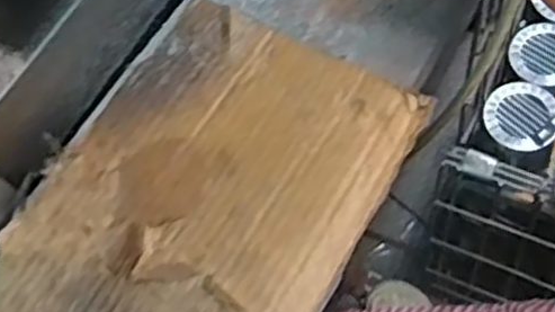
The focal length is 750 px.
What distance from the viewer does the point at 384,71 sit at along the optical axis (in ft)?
1.740

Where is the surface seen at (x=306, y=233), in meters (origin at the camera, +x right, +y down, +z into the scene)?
(0.020, 0.049, 0.491)

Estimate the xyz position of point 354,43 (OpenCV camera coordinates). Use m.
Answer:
(0.056, -0.083, 0.549)

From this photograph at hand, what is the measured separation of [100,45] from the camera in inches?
23.40

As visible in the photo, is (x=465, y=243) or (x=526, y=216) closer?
(x=526, y=216)

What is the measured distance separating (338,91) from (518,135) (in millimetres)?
344

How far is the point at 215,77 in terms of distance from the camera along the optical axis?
1.844ft

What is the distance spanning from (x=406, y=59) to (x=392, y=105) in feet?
0.137

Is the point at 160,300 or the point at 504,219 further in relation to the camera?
the point at 504,219

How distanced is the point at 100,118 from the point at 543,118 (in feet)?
1.534

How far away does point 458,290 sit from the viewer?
1.069 meters

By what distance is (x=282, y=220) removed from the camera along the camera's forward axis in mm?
498

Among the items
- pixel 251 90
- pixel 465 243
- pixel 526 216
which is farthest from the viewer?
pixel 465 243

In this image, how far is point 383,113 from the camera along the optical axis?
513 mm

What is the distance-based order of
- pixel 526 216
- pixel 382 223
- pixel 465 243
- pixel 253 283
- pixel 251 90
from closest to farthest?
pixel 253 283
pixel 251 90
pixel 526 216
pixel 465 243
pixel 382 223

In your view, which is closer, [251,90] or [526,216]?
[251,90]

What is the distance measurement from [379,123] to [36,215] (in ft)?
0.777

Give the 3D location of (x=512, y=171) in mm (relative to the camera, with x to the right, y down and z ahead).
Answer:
(257, 19, 798)

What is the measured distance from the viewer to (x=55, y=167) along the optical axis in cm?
55.9

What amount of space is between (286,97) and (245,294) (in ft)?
0.447

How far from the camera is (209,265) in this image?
1.640 ft

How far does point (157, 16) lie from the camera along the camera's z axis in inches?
24.50

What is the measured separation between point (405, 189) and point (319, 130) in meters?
0.828
